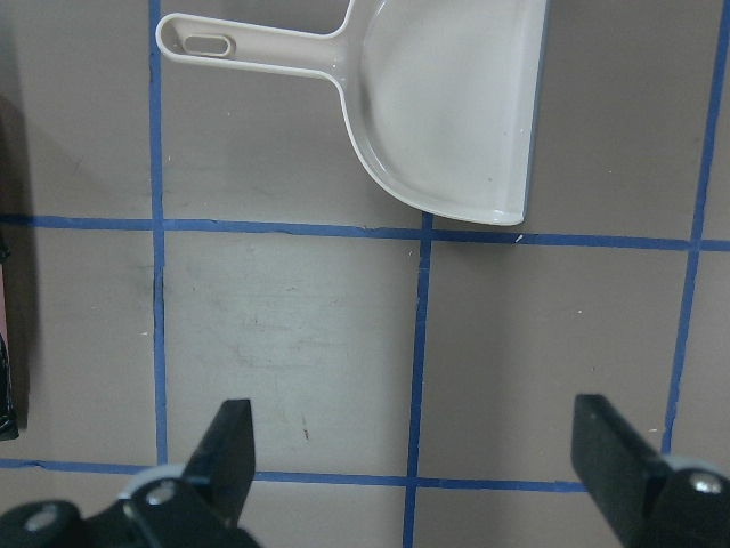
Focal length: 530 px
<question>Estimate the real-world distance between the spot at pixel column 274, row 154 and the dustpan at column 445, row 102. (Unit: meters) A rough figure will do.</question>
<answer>0.15</answer>
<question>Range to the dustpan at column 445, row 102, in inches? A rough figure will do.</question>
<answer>18</answer>
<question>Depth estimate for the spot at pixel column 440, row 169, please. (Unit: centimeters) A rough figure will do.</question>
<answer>46</answer>
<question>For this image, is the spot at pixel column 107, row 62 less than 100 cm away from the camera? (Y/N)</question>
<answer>Y</answer>
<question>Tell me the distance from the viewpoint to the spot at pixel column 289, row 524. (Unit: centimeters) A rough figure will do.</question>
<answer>52</answer>
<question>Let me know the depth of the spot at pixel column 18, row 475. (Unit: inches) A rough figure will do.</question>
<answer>20</answer>
